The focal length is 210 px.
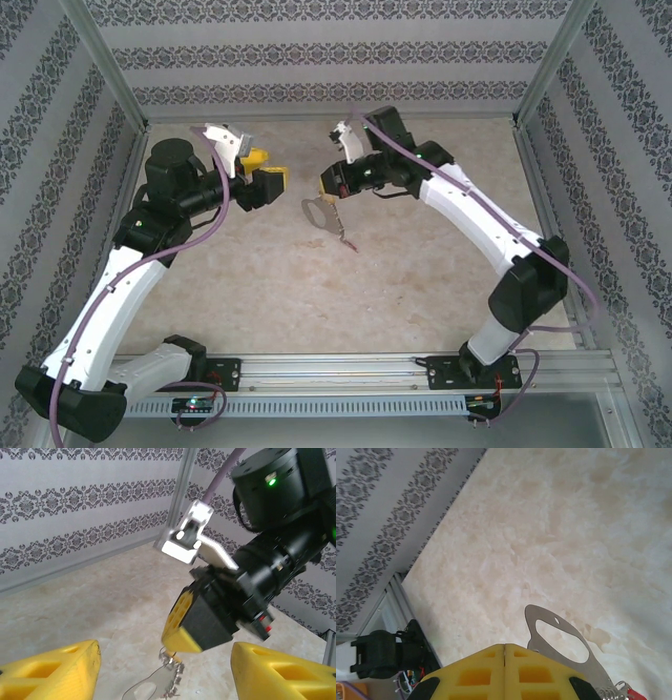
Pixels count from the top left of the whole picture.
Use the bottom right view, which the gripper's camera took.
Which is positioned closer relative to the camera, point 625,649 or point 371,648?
point 625,649

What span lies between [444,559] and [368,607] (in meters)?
0.372

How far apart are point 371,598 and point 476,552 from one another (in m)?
0.452

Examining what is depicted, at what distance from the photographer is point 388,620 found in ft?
2.111

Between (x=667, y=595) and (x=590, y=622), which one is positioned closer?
(x=667, y=595)

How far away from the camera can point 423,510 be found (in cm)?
63.9

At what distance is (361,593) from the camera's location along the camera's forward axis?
0.664 m

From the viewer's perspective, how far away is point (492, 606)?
0.428 m

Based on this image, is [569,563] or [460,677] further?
[569,563]

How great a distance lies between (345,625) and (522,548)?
2.206 ft

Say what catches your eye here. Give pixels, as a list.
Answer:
- red tag (636, 694)

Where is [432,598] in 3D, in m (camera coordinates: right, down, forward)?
(-0.191, 0.059, 0.548)

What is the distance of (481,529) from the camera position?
0.507 metres

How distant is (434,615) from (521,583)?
0.845ft

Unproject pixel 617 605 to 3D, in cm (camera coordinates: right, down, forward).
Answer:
(16.6, 4.3, 29.9)

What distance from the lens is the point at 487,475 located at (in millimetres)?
548

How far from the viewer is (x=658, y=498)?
30.4 cm

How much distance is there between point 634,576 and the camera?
29.6 centimetres
